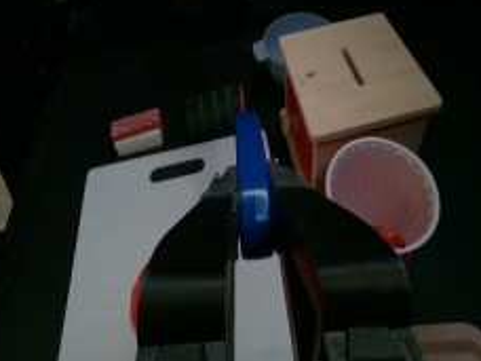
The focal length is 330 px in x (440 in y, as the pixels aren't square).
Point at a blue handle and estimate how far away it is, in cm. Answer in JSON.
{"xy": [247, 191], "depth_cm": 11.9}
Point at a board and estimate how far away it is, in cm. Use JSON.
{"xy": [119, 252], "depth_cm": 42.3}
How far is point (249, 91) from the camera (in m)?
0.567
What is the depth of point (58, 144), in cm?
55.7
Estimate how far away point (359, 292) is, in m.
0.072
